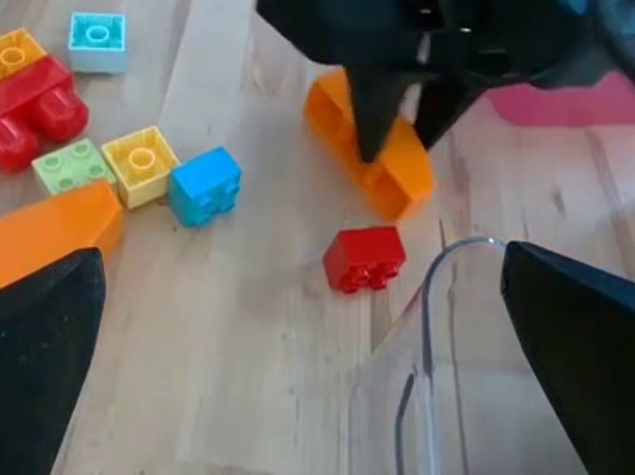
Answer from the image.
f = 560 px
The left/right displacement of the orange plastic block at (72,222) relative to the tool tip is 9.9 cm left.
From the end effector fingertips to the small red block at (363,256) it is 16.8 cm.
The separation between the fingertips and the green block at (68,167) measures 20.6 cm.
